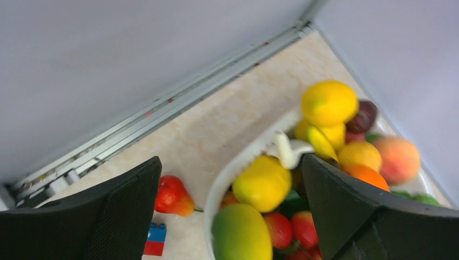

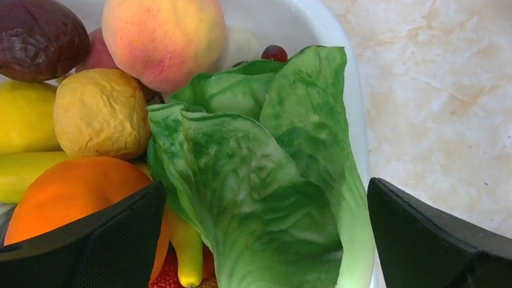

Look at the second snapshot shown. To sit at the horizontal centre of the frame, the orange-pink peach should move right.
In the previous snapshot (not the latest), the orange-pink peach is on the right.
